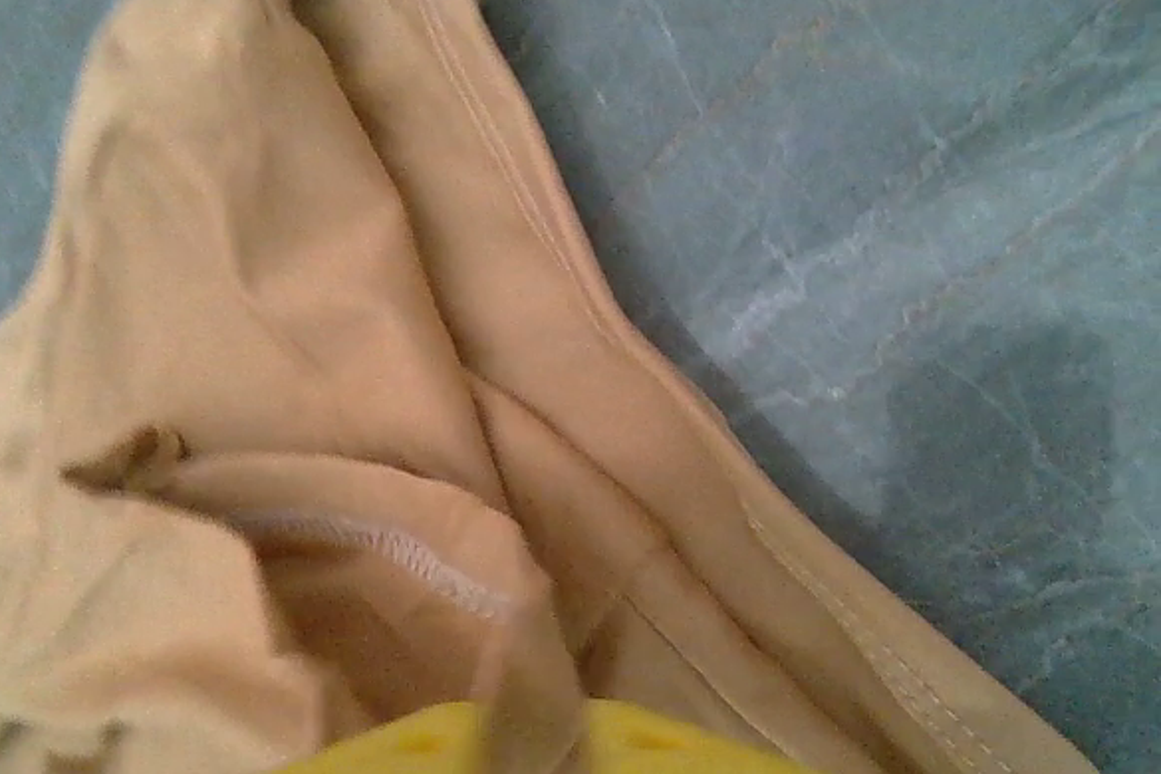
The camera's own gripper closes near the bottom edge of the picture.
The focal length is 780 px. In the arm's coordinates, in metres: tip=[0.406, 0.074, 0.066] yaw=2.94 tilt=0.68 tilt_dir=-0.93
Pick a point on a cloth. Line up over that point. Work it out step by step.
Cloth: pixel (316, 451)
Where the gripper would land: (665, 652)
Gap right in the picture ≈ -0.065 m
Gap up in the picture ≈ 0.033 m
Picture right, in the arm's axes = (cos(yaw), sin(yaw)) = (cos(2.94), sin(2.94)) = (-0.980, 0.200)
Picture up, in the arm's axes = (-sin(yaw), cos(yaw)) = (-0.200, -0.980)
Move = gap right × picture right + gap up × picture up = -0.065 × (-0.980, 0.200) + 0.033 × (-0.200, -0.980) = (0.057, -0.045) m
Target = tip + move = (0.406, 0.074) + (0.057, -0.045) = (0.463, 0.029) m
Length of the move = √(0.057² + (-0.045)²) = 0.073 m
Lined up before the move (within 0.02 m)? 0.073 ≥ 0.02, so no
